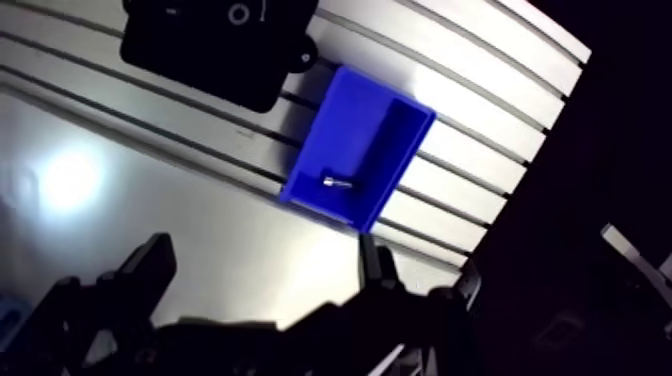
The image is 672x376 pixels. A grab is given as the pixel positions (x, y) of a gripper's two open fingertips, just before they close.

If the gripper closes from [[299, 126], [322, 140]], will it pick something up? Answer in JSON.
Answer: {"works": true}

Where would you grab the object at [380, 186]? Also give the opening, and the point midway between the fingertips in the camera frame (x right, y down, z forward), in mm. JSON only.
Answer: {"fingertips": [[383, 136], [426, 153]], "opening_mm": 49, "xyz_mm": [75, -55, 388]}

